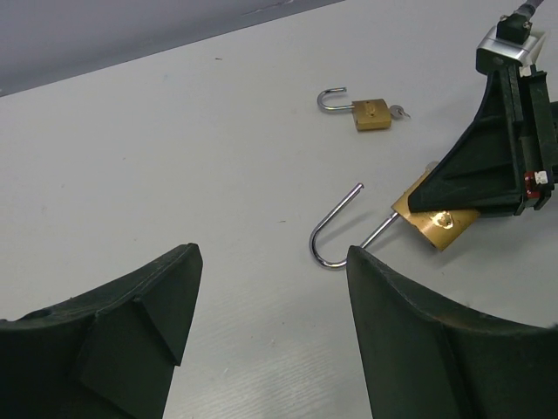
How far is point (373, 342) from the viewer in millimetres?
101

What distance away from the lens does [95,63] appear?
562mm

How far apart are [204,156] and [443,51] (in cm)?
37.8

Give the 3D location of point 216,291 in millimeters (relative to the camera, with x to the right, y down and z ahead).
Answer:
(-60, 71, 308)

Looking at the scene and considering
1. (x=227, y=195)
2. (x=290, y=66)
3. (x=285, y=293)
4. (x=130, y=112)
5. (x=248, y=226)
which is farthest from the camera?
(x=290, y=66)

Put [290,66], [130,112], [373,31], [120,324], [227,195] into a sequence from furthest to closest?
[373,31] > [290,66] > [130,112] > [227,195] > [120,324]

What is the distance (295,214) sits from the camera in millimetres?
349

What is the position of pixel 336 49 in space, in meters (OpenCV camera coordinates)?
(0.083, -0.250, 0.519)

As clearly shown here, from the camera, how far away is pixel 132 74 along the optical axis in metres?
0.525

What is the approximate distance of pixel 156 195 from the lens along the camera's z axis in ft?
1.246

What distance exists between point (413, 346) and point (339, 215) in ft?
0.909

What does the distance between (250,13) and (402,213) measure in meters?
0.501

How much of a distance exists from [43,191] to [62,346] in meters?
0.421

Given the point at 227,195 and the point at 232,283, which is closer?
the point at 232,283

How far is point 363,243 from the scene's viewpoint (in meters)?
0.322

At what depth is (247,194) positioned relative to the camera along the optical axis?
0.370 metres

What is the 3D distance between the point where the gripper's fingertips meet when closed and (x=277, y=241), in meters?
0.184

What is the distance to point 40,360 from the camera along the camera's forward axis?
0.054 meters

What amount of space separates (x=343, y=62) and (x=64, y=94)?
0.422 meters

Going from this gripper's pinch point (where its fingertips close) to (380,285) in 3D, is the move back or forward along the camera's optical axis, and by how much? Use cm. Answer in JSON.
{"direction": "back", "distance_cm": 5.4}

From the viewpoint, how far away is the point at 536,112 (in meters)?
0.238

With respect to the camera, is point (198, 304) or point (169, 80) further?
point (169, 80)

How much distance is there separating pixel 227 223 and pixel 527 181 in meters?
0.259

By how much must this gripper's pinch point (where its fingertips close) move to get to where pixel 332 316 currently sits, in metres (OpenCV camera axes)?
(0.047, 0.071, 0.137)

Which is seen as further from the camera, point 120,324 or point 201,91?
point 201,91

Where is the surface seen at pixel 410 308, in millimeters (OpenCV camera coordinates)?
(29, 22, 79)

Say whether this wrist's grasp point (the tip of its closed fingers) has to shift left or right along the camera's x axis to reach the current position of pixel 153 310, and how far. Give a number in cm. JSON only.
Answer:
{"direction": "left", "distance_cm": 3.2}
